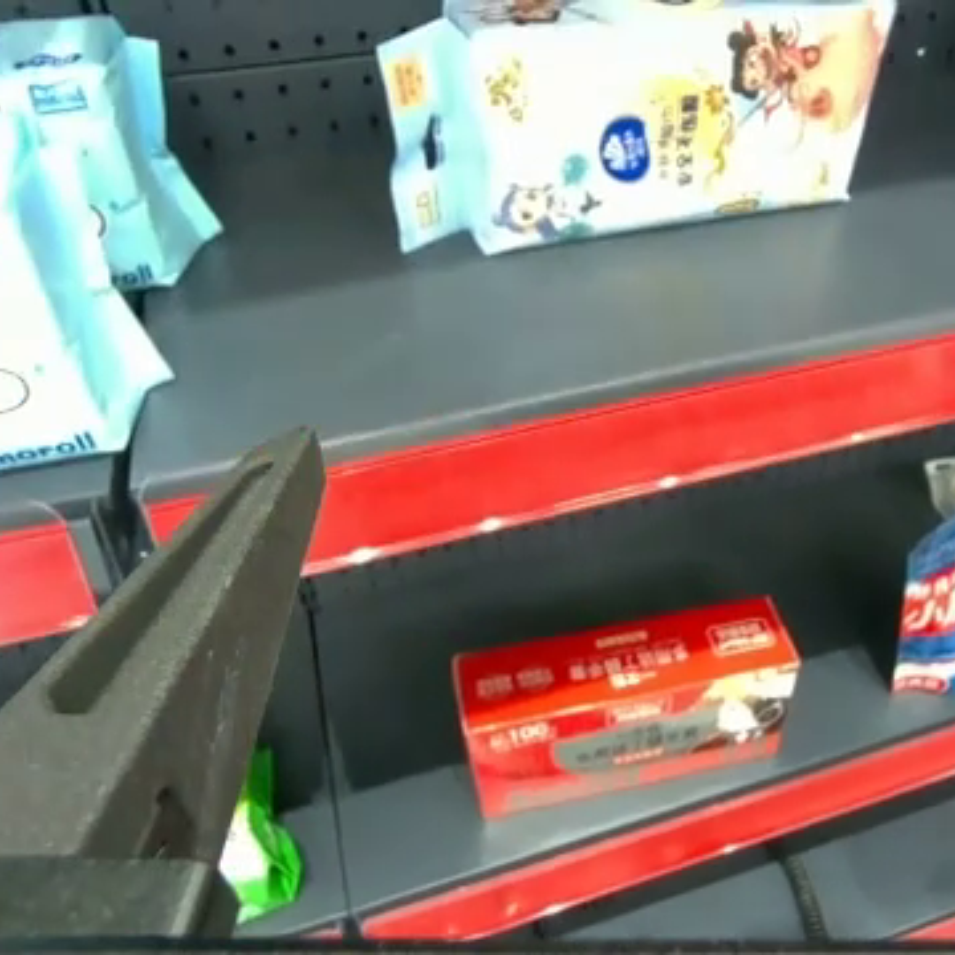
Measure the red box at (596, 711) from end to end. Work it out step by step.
Actual size ≈ 23.6 cm
Edge pixels: (464, 737), (795, 674)
Apparent size = √((795 − 464)² + (737 − 674)²) = 337 px
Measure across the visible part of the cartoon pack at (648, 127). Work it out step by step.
Actual size ≈ 23.6 cm
Edge pixels: (393, 127), (860, 127)
Apparent size = 860 − 393 = 467 px
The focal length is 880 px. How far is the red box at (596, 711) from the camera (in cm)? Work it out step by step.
Depth = focal length × actual size ÷ apparent size = 880 × 23.6 ÷ 337 = 61.6 cm
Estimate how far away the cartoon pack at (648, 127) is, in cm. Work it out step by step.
Depth = focal length × actual size ÷ apparent size = 880 × 23.6 ÷ 467 = 44.5 cm
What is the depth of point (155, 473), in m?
0.329
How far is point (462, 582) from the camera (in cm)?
84.4
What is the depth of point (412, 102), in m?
0.400
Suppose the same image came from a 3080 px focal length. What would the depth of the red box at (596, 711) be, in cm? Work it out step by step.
Depth = focal length × actual size ÷ apparent size = 3080 × 23.6 ÷ 337 = 215.7 cm
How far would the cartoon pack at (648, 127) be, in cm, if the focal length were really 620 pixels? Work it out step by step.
Depth = focal length × actual size ÷ apparent size = 620 × 23.6 ÷ 467 = 31.3 cm
